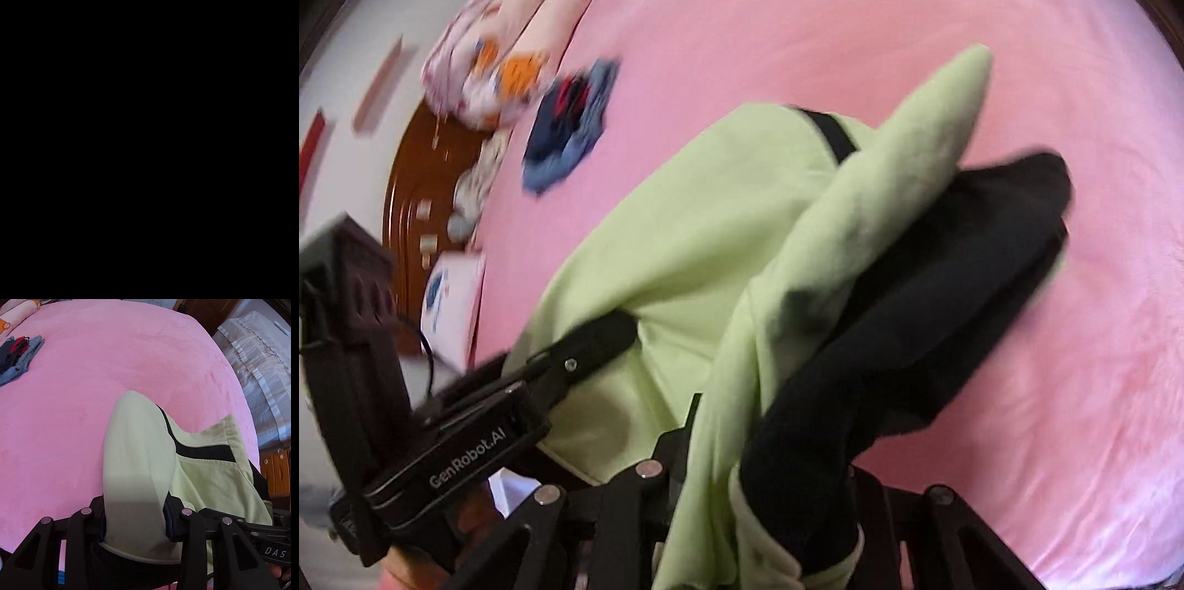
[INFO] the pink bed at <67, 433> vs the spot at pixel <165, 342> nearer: The pink bed at <67, 433>
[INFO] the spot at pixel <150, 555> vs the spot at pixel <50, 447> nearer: The spot at pixel <150, 555>
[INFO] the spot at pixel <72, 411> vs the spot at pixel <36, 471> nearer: The spot at pixel <36, 471>
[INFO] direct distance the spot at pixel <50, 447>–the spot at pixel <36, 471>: 7 centimeters
